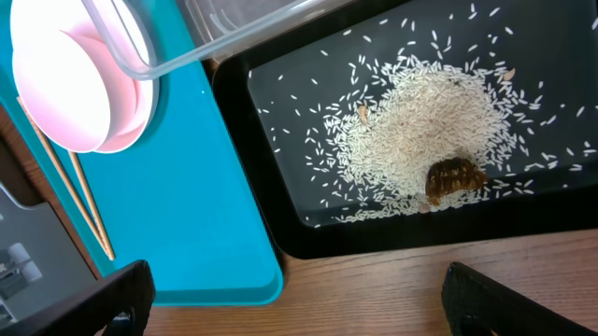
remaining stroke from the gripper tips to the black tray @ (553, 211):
4 inches.
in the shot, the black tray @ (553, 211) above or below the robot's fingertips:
Above.
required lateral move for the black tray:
Right.
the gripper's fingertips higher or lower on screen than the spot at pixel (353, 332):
Higher.
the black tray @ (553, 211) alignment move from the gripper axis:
Right by 7 inches and down by 2 inches.
